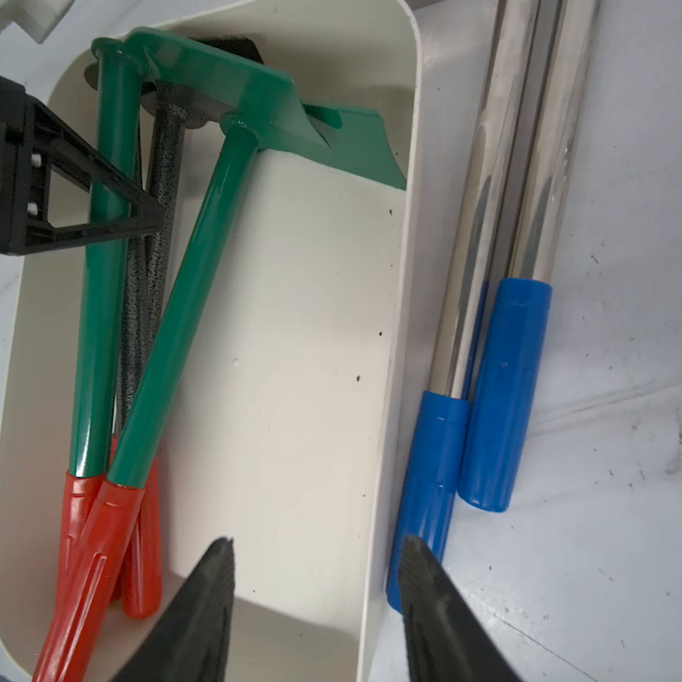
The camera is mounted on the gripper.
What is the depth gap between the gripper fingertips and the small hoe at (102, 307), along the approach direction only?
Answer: around 161 millimetres
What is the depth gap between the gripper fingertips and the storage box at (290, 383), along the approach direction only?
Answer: around 156 millimetres
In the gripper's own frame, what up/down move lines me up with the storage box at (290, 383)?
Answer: 51 millimetres down
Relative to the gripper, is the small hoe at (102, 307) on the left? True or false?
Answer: true
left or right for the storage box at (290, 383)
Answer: left
